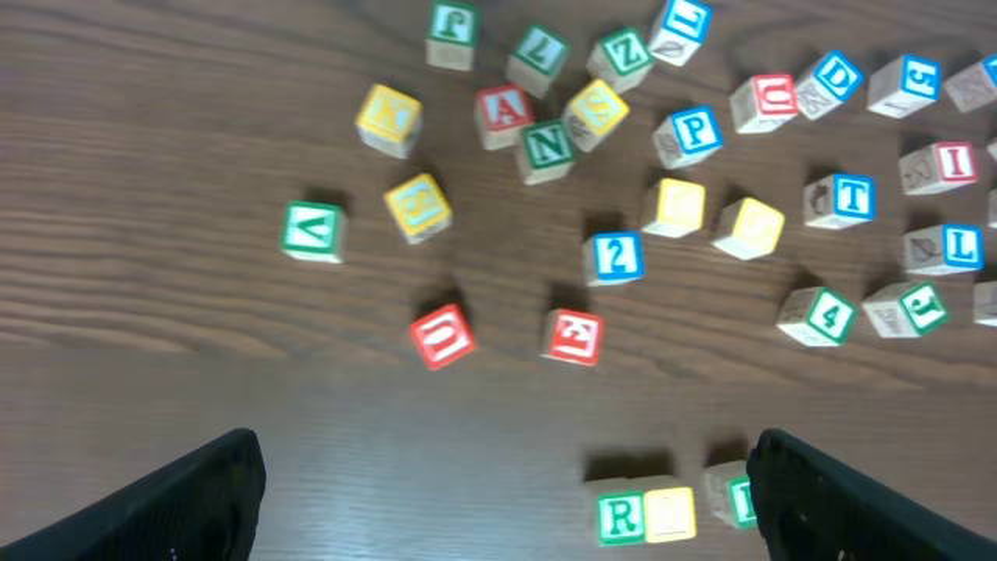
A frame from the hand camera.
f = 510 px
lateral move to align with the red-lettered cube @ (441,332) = left by 0.036 m
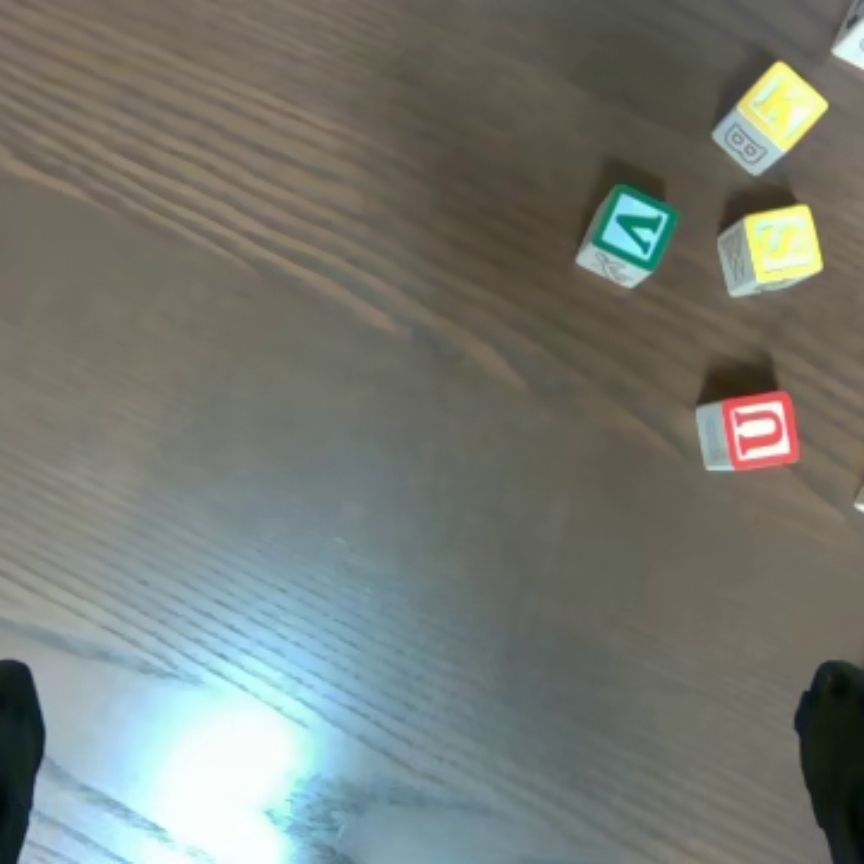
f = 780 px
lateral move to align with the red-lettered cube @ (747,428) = right by 0.141 m
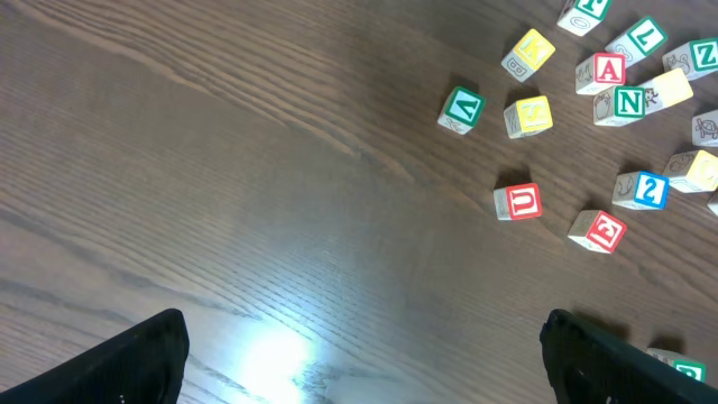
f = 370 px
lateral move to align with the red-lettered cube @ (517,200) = right by 0.141 m
